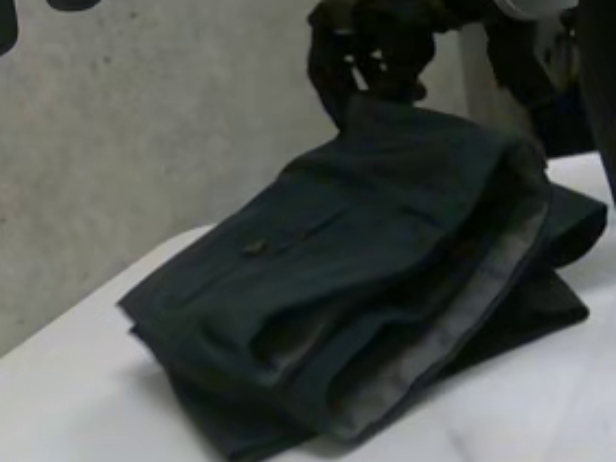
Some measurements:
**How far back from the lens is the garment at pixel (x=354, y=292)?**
~42.9 cm.

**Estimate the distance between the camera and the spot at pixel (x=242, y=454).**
~44.8 cm.

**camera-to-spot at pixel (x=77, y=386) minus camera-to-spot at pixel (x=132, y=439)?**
~11.8 cm.

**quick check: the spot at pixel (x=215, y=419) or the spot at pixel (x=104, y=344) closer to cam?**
The spot at pixel (x=215, y=419).

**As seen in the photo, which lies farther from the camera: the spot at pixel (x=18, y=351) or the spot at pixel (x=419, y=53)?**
The spot at pixel (x=18, y=351).

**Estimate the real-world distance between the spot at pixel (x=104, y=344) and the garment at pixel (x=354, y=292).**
~33.7 cm.

